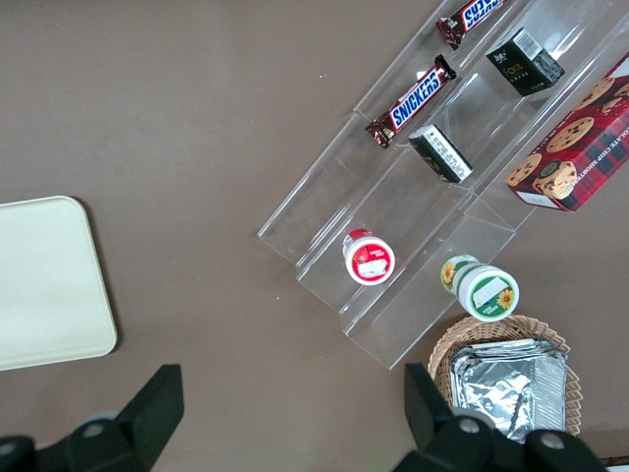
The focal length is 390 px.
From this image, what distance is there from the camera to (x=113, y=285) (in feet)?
1.98

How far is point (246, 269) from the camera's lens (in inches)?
23.89

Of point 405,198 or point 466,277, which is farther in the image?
point 405,198

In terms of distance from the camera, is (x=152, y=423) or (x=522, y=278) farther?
(x=522, y=278)

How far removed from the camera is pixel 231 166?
0.58 meters

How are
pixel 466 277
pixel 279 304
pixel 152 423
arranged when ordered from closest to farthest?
1. pixel 152 423
2. pixel 466 277
3. pixel 279 304

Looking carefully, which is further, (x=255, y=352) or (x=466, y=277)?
(x=255, y=352)

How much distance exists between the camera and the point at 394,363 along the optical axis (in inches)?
20.64

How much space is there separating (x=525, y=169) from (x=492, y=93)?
0.20 metres

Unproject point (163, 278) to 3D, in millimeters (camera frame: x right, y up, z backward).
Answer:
(-243, -71, -605)

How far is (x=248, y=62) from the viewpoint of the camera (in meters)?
0.55

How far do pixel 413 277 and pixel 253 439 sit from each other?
39.0 cm

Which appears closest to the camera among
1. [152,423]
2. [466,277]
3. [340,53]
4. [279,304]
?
[152,423]

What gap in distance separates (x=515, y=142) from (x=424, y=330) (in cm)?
25.9

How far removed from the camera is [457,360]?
590 mm

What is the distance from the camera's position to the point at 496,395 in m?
0.59

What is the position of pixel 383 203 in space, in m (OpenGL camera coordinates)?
(0.096, 0.046, -0.591)

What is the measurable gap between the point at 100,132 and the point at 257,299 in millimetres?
334

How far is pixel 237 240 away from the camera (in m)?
0.60

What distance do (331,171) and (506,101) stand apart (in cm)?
27.1

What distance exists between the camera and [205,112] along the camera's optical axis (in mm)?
562

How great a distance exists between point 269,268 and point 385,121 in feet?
0.92

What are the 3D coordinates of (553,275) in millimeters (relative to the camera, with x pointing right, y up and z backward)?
(370, -68, -623)
